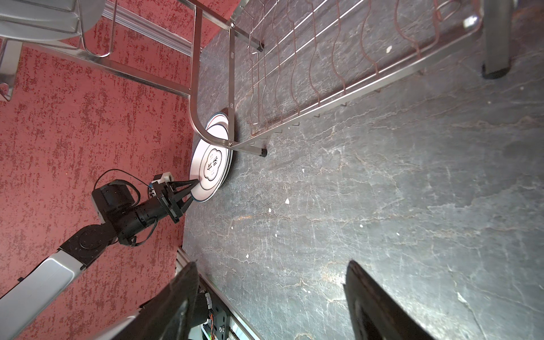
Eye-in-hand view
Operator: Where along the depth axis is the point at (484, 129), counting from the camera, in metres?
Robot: The depth is 0.165 metres.
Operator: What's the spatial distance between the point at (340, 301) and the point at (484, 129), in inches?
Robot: Around 9.0 inches, point to point.
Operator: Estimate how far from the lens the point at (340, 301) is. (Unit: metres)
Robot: Its depth is about 0.246 metres.
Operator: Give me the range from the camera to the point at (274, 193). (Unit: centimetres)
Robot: 35.8 centimetres.
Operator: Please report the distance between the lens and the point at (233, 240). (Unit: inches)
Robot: Roughly 17.7 inches.
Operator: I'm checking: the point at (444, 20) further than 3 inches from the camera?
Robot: yes
